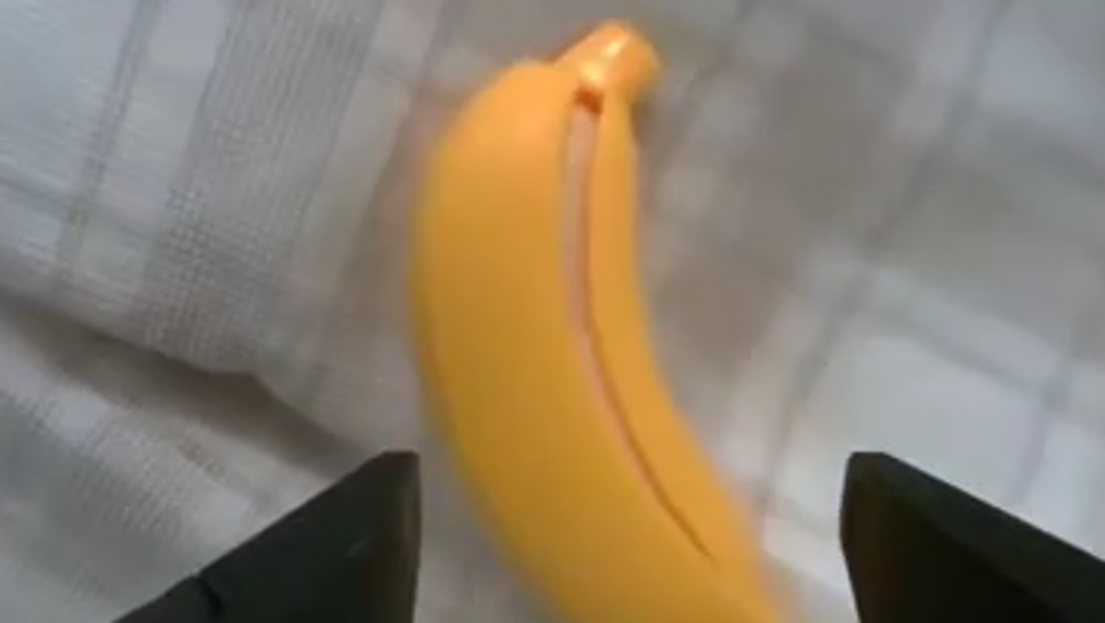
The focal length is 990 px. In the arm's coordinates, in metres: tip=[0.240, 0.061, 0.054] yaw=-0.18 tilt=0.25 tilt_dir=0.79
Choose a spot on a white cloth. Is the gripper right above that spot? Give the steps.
White cloth: at (44, 35)
Going straight down, the gripper lands at: (616, 455)
Gap right in the picture ≈ -0.073 m
Gap up in the picture ≈ 0.056 m
Picture right, in the arm's axes = (cos(yaw), sin(yaw)) = (cos(-0.18), sin(-0.18)) = (0.984, -0.179)
Picture up, in the arm's axes = (-sin(yaw), cos(yaw)) = (0.179, 0.984)
Move = gap right · picture right + gap up · picture up = -0.073 · (0.984, -0.179) + 0.056 · (0.179, 0.984) = (-0.062, 0.068) m
New position = tip + move = (0.240, 0.061) + (-0.062, 0.068) = (0.178, 0.129) m
Length of the move = √((-0.062)² + 0.068²) = 0.092 m
Lined up (within 0.02 m)? 0.092 ≥ 0.02, so no
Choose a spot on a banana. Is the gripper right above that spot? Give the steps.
Banana: at (612, 520)
Going straight down, the gripper lands at: (616, 455)
Gap right in the picture ≈ 0.000 m
Gap up in the picture ≈ -0.009 m
Picture right, in the arm's axes = (cos(yaw), sin(yaw)) = (cos(-0.18), sin(-0.18)) = (0.984, -0.179)
Picture up, in the arm's axes = (-sin(yaw), cos(yaw)) = (0.179, 0.984)
Move = gap right · picture right + gap up · picture up = 0.000 · (0.984, -0.179) + (-0.009) · (0.179, 0.984) = (-0.002, -0.009) m
New position = tip + move = (0.240, 0.061) + (-0.002, -0.009) = (0.238, 0.052) m
Length of the move = √((-0.002)² + (-0.009)²) = 0.009 m
Lined up (within 0.02 m)? 0.009 < 0.02, so yes
